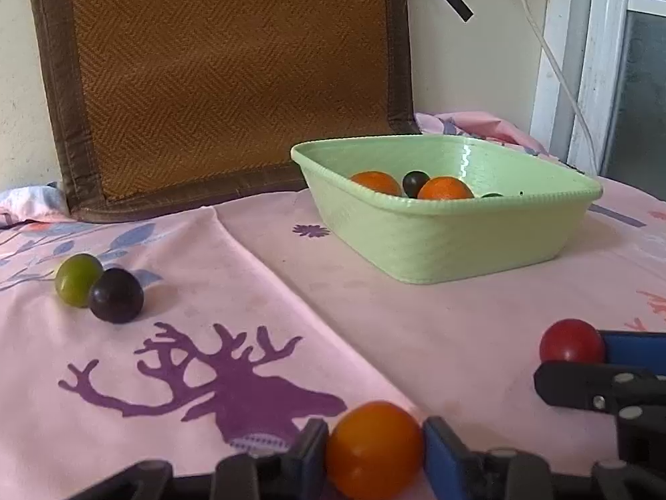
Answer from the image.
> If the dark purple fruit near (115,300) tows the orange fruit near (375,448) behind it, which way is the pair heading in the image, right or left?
Left
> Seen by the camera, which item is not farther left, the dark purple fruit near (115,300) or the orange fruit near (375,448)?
The orange fruit
